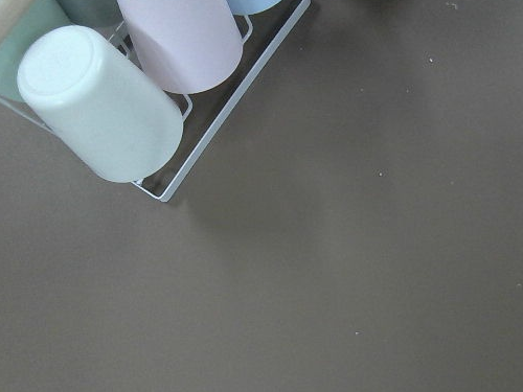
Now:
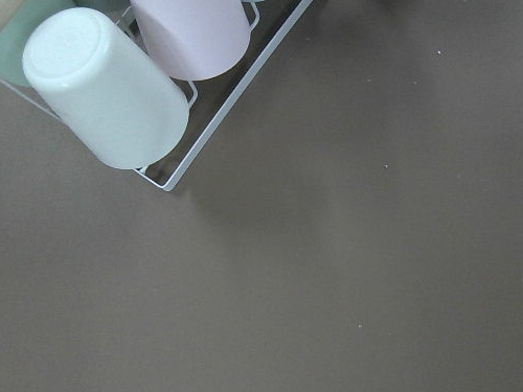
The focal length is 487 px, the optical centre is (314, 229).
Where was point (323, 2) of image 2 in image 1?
[315, 12]
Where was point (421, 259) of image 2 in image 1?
[416, 266]
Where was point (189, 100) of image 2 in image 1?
[184, 113]
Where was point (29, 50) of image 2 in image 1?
[24, 68]
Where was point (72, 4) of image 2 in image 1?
[66, 21]
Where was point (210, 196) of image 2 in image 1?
[206, 206]
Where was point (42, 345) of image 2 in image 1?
[42, 357]
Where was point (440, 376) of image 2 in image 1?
[437, 382]
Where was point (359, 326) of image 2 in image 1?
[355, 333]
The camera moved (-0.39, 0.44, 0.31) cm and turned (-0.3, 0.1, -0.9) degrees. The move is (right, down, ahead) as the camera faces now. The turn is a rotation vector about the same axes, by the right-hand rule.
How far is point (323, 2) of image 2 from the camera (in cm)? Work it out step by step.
In image 1: (315, 12)
Lens distortion: small
Without the rotation = (315, 12) rotated by (0.3, -0.1, 0.9) degrees = (318, 9)
Shift in y = 9 - 2 = 7 px, too small to triangulate
Estimated depth: about 39.5 cm
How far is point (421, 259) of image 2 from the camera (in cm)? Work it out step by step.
In image 1: (416, 266)
Lens distortion: small
Without the rotation = (416, 266) rotated by (0.3, -0.1, 0.9) degrees = (415, 265)
Shift in x = 415 - 421 = -6 px, too small to triangulate
Estimated depth: about 35.5 cm
